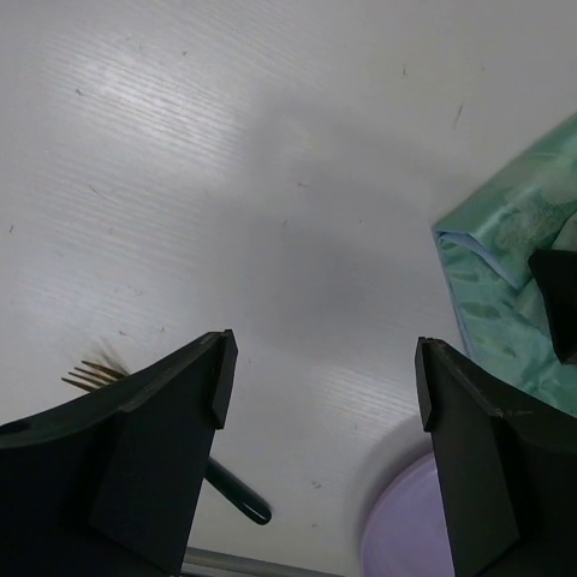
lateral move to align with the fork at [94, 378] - 6.4 inches to the left
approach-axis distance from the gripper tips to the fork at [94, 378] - 2.9 inches
